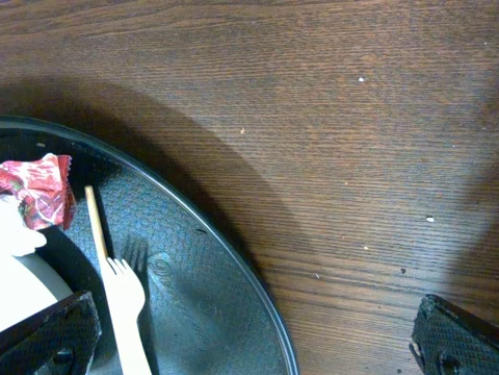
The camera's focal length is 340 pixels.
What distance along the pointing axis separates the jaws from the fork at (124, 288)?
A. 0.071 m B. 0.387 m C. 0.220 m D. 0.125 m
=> D
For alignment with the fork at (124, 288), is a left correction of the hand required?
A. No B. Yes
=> B
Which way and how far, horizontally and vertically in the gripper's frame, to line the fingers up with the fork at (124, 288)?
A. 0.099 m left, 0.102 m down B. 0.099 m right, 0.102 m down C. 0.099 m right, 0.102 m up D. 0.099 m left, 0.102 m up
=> A
